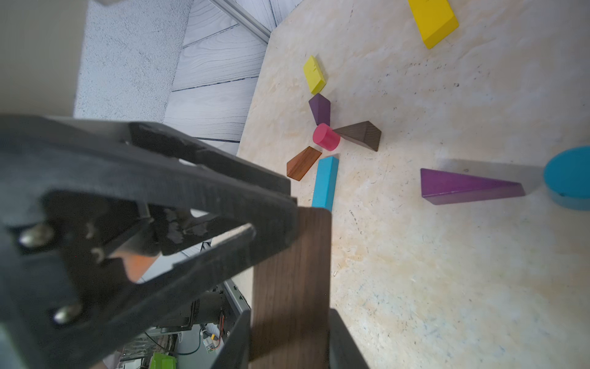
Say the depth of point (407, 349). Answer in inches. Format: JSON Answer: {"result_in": 7.3}
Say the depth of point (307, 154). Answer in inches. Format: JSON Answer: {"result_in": 13.2}
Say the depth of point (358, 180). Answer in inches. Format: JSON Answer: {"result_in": 10.6}
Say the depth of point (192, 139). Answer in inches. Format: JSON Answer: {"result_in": 3.8}
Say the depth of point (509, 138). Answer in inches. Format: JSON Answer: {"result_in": 6.4}
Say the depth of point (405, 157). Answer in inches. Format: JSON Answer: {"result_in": 8.9}
